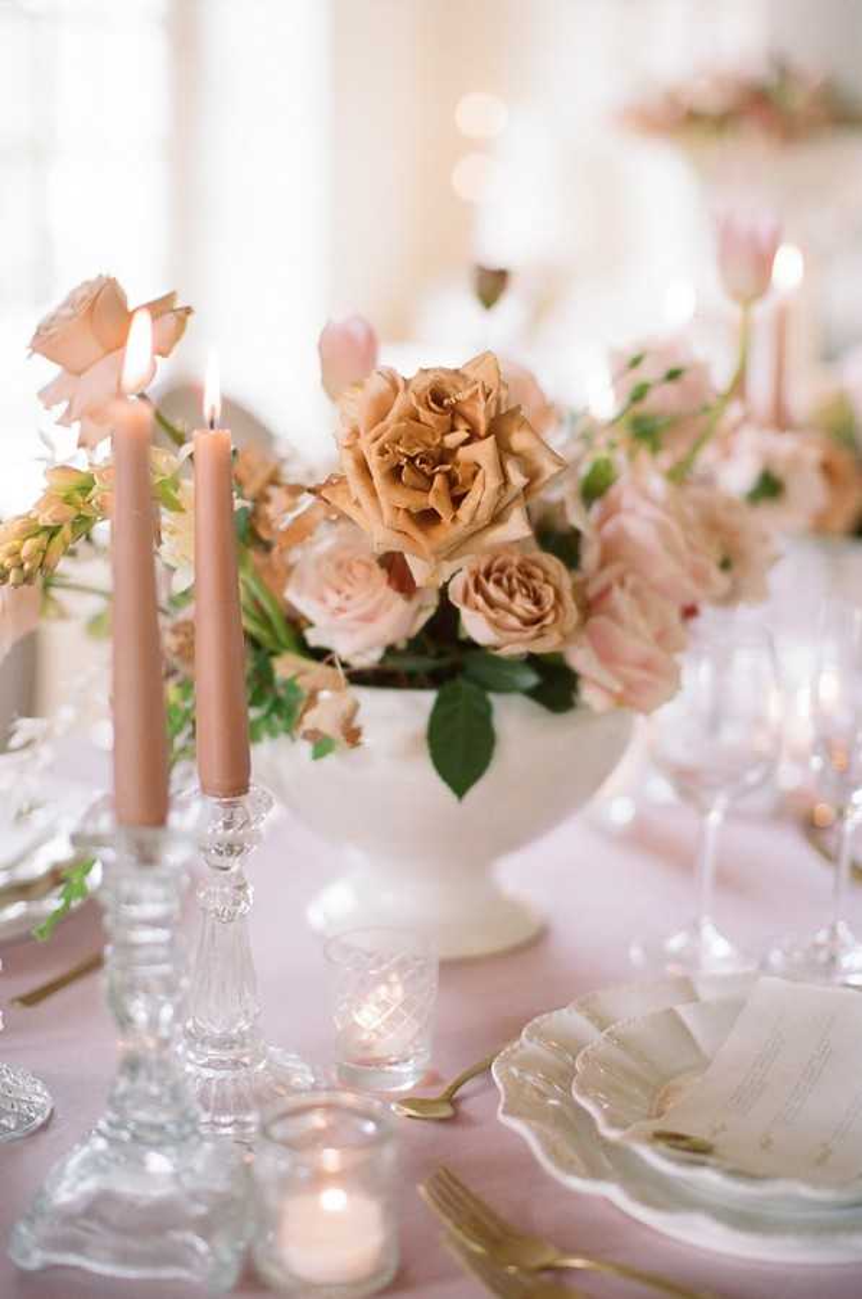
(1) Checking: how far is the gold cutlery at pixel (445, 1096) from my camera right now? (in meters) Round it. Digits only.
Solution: 1.19
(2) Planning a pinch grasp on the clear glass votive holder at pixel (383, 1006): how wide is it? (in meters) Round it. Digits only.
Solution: 0.05
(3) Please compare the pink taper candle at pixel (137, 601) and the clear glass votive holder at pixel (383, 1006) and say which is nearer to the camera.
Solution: pink taper candle
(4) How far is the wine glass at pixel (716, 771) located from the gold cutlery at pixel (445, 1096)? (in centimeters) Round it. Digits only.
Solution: 32
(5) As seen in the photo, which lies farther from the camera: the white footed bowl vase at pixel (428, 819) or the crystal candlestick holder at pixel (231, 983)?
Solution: white footed bowl vase
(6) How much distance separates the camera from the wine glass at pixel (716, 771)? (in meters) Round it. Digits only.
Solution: 1.43
